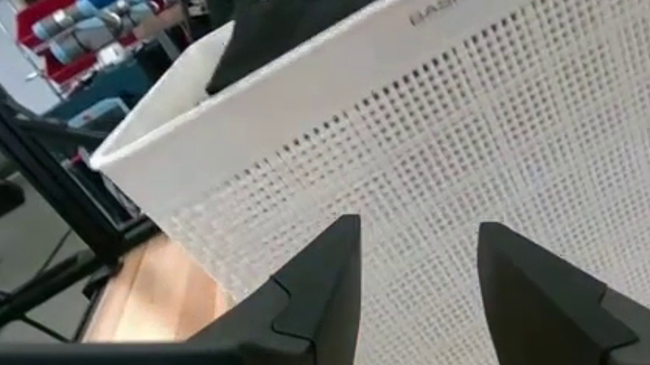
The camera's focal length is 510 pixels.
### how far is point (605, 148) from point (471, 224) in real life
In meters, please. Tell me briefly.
The real-world distance between point (471, 224) and point (605, 148) is approximately 0.063 m.

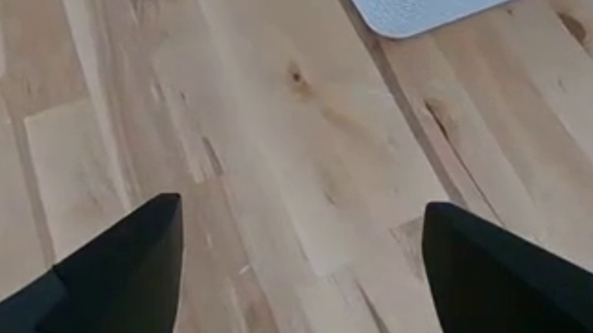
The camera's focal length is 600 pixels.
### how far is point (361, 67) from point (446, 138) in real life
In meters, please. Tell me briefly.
The real-world distance between point (446, 138) and point (361, 67) is approximately 0.070 m.

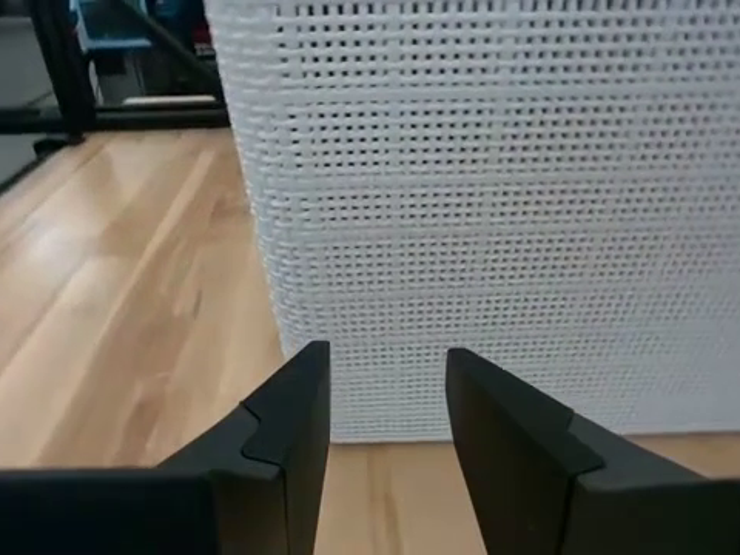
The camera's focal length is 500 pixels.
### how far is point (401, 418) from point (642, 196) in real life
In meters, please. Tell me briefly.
The real-world distance between point (642, 196) and point (401, 418) is approximately 0.135 m.

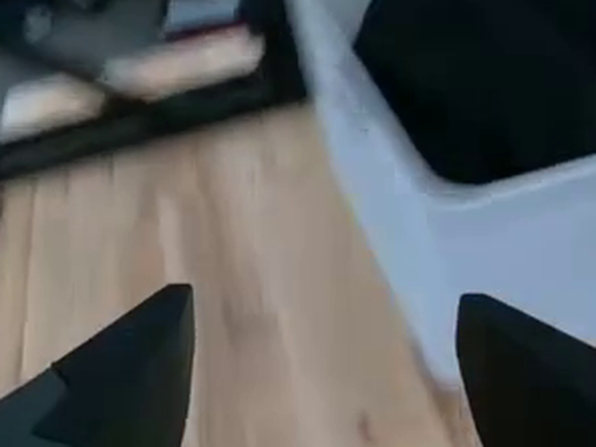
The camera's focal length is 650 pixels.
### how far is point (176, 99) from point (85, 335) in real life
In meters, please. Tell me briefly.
The real-world distance between point (85, 335) and point (176, 99) is approximately 0.294 m.

